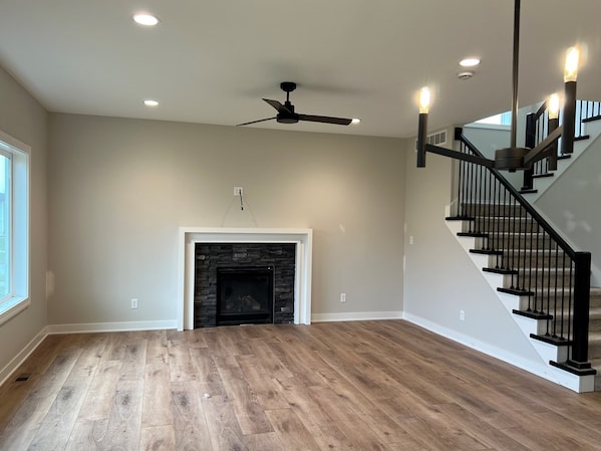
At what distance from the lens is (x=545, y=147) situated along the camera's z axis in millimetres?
1895

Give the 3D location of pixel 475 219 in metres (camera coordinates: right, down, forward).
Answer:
(2.10, -0.07, 5.43)

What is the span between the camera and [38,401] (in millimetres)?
3475

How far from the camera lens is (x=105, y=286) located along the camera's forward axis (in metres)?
5.64

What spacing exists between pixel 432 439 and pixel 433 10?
2.70m

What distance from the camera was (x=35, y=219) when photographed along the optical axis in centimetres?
489

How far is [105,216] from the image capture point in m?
5.63

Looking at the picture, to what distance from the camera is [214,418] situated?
3.24 m

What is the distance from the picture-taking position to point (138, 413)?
3295 mm

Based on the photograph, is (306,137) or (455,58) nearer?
(455,58)

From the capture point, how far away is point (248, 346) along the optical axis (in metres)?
5.12

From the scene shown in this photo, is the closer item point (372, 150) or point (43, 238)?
point (43, 238)

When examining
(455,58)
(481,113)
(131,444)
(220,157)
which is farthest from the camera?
(220,157)

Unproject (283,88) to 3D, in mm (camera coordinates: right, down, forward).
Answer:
(-156, -1245, 4122)

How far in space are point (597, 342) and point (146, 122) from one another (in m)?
5.54

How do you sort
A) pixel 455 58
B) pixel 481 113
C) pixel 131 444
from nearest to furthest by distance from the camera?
pixel 131 444, pixel 455 58, pixel 481 113

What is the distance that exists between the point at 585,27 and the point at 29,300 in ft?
17.5

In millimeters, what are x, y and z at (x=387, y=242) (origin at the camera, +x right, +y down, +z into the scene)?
(1298, 254, 6712)

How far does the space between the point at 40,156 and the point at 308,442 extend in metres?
4.30

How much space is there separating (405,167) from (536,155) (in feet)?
16.1

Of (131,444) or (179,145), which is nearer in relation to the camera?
(131,444)

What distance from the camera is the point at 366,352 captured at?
4999 millimetres

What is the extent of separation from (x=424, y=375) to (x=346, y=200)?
2.92 m
